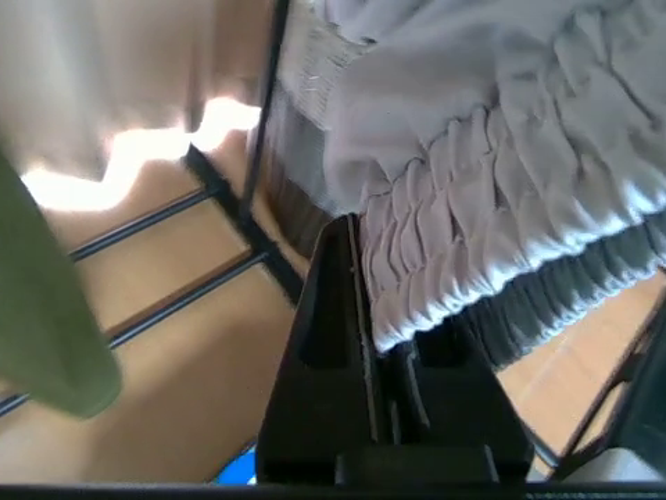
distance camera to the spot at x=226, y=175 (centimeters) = 84.8
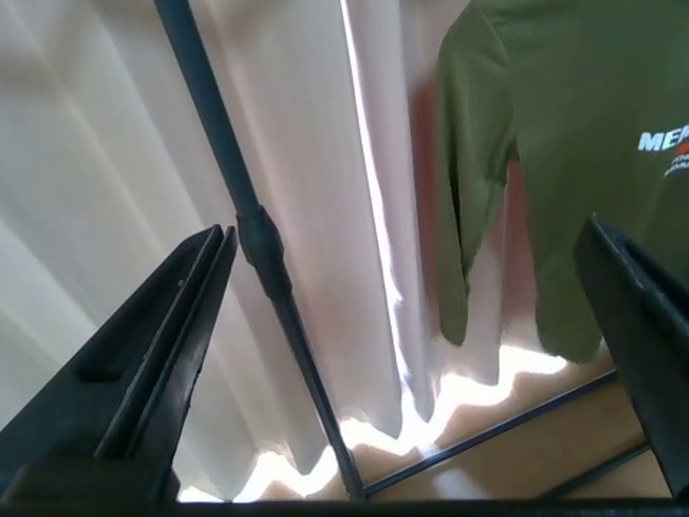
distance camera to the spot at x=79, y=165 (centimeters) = 49.3
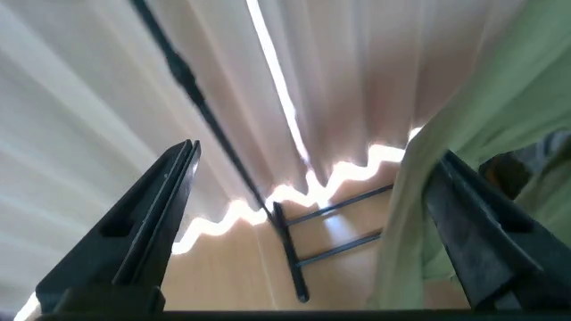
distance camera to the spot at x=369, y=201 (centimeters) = 109.9
